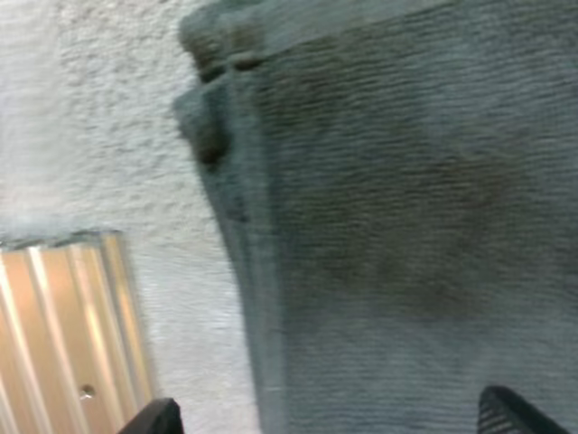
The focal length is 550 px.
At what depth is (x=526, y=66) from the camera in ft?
0.43

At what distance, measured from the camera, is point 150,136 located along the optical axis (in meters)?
0.16

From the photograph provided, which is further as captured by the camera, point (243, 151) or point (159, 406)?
point (243, 151)

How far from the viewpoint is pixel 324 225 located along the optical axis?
159 mm

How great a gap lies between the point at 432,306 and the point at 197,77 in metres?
0.09

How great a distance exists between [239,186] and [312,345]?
0.06 m

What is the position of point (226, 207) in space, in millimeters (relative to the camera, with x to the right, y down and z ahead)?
(-22, -6, 164)

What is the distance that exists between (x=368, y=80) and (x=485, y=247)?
0.05 m

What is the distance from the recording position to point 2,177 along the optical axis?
0.598 feet

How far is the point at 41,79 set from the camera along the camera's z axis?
167mm

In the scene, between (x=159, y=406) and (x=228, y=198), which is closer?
(x=159, y=406)

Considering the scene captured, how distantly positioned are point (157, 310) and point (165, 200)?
0.04 metres

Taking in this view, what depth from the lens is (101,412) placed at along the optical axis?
198 mm

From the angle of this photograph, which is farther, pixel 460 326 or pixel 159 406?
pixel 460 326

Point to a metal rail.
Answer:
(63, 335)

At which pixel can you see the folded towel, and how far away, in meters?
[397, 227], 0.153 meters

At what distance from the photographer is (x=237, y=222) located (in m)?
0.16

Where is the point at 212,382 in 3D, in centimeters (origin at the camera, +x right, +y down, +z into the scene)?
(-3.0, 5.3, 18.8)

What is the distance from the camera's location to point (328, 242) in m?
0.16
